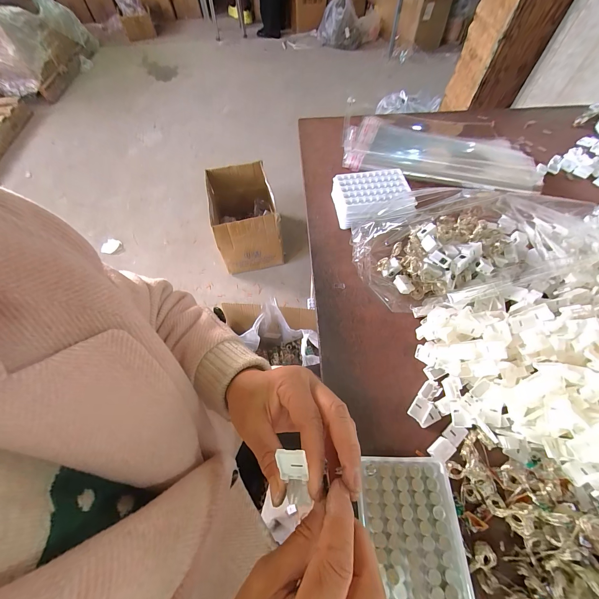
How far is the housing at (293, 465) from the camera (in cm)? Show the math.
Opposite edges: (276, 465), (307, 465)
True size: about 2.0 cm
Size in pixels = 307 - 276 = 31 px
Focal length: about 270 px
Distance from the camera = focal length * true size / size in pixels = 270 * 2.0 / 31 = 17.4 cm
